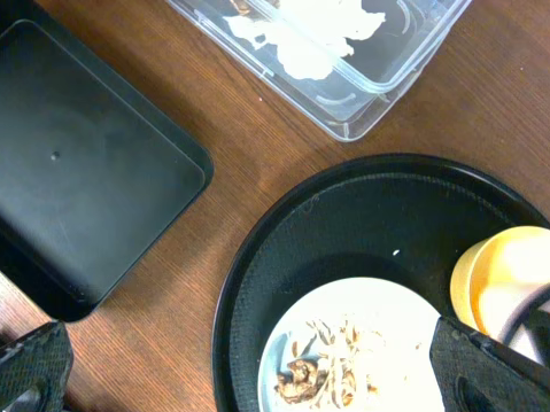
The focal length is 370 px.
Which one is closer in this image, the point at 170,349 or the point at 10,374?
the point at 10,374

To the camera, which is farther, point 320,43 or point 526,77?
point 526,77

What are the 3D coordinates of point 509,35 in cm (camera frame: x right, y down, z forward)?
(25.7, -18.9, 42.2)

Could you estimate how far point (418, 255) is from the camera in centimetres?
37.1

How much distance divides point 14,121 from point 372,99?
349 mm

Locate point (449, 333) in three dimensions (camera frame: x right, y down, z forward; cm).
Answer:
(4.1, 3.0, 9.0)

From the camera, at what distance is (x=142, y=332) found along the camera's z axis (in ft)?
1.086

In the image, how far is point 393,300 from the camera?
350mm

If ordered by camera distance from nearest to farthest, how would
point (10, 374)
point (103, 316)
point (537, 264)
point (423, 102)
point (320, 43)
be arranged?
1. point (10, 374)
2. point (320, 43)
3. point (103, 316)
4. point (537, 264)
5. point (423, 102)

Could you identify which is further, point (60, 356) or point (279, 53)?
point (279, 53)

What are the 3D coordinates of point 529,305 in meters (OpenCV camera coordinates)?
(0.201, 0.079, 0.303)

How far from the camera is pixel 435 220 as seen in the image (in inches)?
14.85

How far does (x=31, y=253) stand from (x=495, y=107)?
1.596 feet

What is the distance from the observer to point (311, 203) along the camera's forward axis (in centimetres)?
36.2

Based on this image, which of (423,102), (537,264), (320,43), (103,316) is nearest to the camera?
(320,43)

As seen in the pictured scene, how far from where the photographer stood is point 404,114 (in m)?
0.393

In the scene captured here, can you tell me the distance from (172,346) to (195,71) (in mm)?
265

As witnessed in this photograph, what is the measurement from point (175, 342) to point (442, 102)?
0.360 meters

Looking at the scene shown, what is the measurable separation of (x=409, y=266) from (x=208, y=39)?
0.993 feet

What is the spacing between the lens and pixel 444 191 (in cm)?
38.2

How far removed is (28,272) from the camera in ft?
1.039

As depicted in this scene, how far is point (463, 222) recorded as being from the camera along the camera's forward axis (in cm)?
38.1

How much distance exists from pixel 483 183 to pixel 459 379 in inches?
13.28
